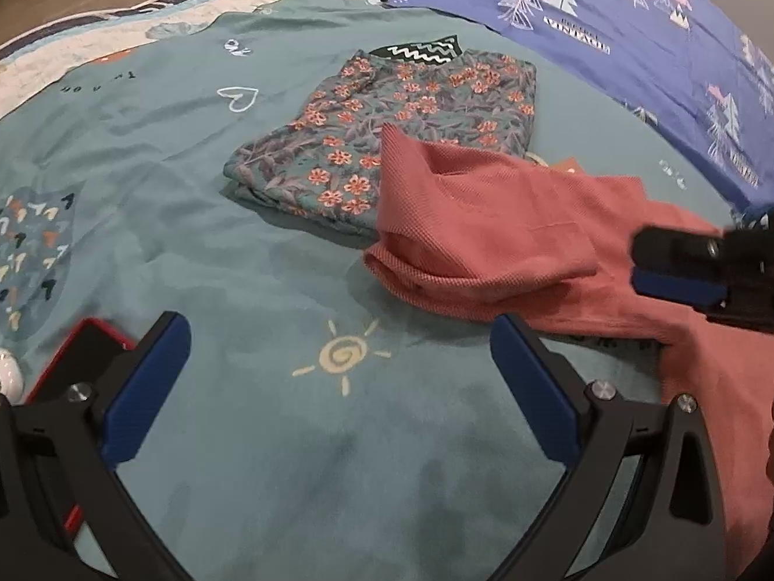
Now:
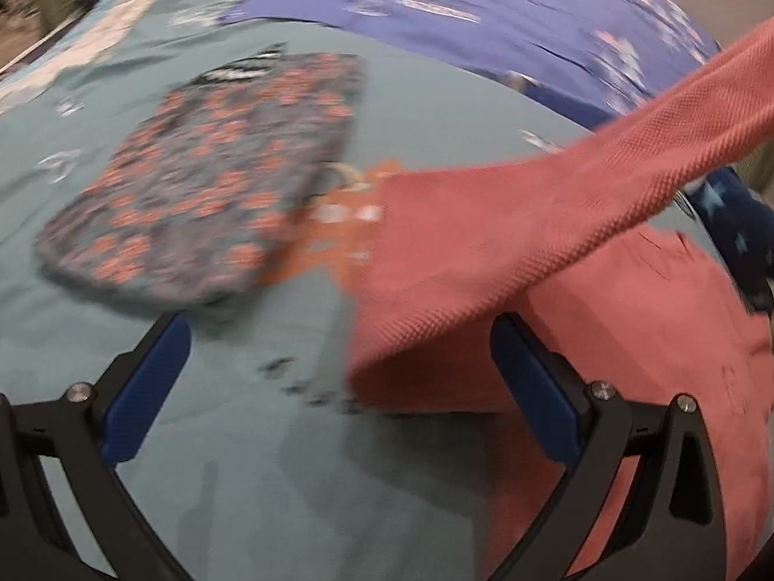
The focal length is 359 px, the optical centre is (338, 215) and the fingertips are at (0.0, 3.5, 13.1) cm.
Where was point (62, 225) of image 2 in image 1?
[266, 151]
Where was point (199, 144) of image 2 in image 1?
[401, 108]
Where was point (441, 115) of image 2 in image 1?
[600, 131]
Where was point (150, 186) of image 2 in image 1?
[361, 134]
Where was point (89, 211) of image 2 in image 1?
[299, 144]
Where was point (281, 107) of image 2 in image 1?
[474, 94]
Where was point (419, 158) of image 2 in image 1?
[591, 163]
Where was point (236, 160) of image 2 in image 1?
[448, 130]
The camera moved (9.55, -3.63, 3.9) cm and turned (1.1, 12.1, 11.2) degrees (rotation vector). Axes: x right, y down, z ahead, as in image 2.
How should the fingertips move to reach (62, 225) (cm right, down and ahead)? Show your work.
In image 1: (266, 151)
Lens distortion: too large to triangulate
Estimated depth ≈ 22.2 cm
Right of the camera ≈ -21.9 cm
Down from the camera ≈ 0.8 cm
Offset = (right, down, depth) − fingertips = (-21.9, 0.8, 22.2) − (0.0, 3.5, 13.1) = (-21.9, -2.7, 9.1) cm
Between the fingers? no
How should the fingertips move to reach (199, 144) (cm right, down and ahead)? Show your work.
In image 1: (401, 108)
Lens distortion: too large to triangulate
Estimated depth ≈ 31.0 cm
Right of the camera ≈ -12.8 cm
Down from the camera ≈ -6.6 cm
Offset = (right, down, depth) − fingertips = (-12.8, -6.6, 31.0) − (0.0, 3.5, 13.1) = (-12.8, -10.1, 17.9) cm
Between the fingers? no
